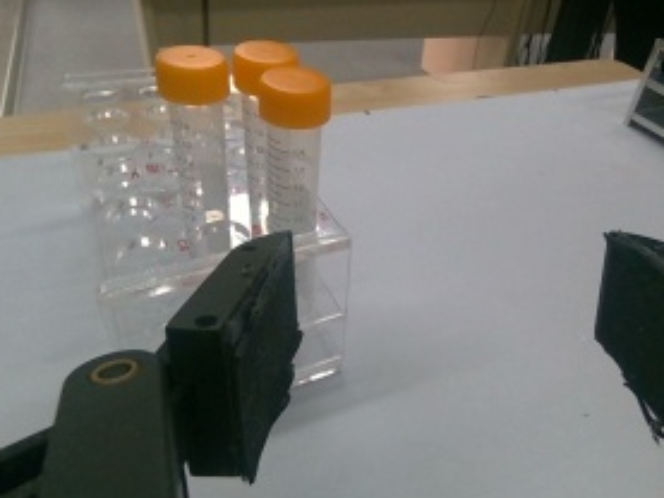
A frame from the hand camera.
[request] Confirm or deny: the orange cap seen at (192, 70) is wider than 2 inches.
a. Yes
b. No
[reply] b
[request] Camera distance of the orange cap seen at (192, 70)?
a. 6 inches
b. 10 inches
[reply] a
